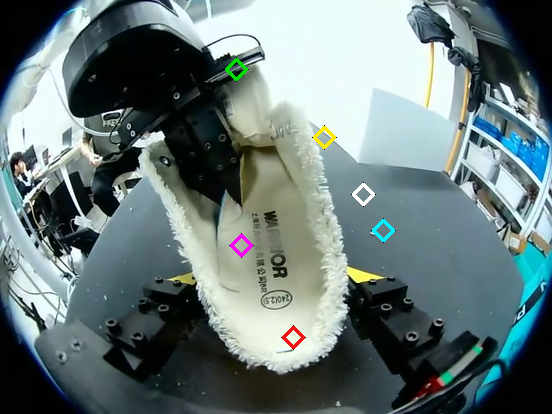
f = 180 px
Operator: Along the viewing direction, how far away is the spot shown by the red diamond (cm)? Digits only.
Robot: 7.1
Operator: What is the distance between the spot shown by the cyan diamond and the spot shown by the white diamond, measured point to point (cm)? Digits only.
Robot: 6.6
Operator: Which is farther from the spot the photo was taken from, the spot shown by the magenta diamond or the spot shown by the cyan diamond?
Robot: spot shown by the cyan diamond
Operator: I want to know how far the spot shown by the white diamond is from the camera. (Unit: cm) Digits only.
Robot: 22.1
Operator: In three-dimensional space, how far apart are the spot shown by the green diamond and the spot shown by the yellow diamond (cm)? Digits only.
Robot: 34.4
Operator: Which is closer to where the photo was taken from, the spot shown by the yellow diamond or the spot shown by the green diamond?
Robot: spot shown by the green diamond
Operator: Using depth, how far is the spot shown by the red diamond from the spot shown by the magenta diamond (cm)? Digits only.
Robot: 6.8
